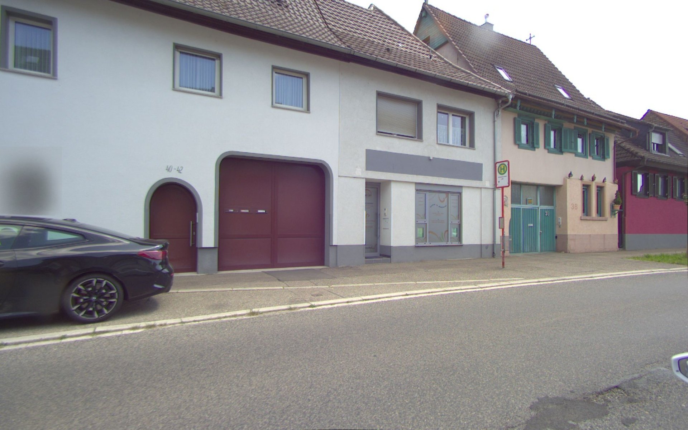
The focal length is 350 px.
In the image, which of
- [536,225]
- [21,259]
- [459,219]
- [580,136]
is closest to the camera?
[21,259]

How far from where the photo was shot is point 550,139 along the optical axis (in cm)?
1632

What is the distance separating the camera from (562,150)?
1615cm

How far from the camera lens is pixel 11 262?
14.2 feet

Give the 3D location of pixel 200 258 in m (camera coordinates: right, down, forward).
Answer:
(-3.65, 0.97, 8.81)

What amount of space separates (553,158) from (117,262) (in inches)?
662

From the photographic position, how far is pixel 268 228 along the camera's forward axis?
390 inches

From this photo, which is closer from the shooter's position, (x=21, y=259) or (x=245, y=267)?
(x=21, y=259)

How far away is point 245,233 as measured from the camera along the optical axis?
9630mm

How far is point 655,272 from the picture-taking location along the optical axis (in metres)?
9.92

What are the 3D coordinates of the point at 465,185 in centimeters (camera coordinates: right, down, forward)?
(443, -114, 1312)

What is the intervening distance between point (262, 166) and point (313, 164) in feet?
5.00

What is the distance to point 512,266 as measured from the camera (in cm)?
1043

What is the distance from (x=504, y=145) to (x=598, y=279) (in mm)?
6919

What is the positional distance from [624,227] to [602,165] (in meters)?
3.37

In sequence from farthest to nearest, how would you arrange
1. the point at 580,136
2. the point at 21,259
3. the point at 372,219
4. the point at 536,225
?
1. the point at 580,136
2. the point at 536,225
3. the point at 372,219
4. the point at 21,259

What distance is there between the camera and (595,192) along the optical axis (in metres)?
17.4

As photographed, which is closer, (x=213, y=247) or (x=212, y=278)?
(x=212, y=278)

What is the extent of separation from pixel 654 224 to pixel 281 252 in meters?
21.3

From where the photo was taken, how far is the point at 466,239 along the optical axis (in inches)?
516

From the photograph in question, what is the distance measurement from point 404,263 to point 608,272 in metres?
5.70

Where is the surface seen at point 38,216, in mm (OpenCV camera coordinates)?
(-6290, -28, 7196)

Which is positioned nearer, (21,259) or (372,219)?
(21,259)
